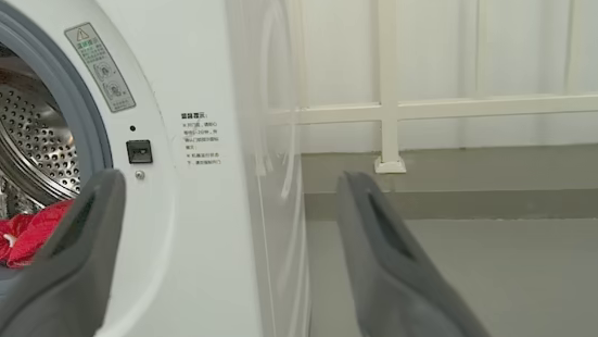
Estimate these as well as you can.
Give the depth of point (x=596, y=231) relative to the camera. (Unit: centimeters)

about 114.4 centimeters

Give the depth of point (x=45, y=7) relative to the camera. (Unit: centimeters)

about 39.8 centimeters

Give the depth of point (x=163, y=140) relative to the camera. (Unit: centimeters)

about 43.8 centimeters

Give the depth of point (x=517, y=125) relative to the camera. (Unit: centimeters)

about 137.2 centimeters

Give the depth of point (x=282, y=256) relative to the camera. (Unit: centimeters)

about 60.6 centimeters

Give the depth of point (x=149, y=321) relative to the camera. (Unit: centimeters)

about 49.0 centimeters

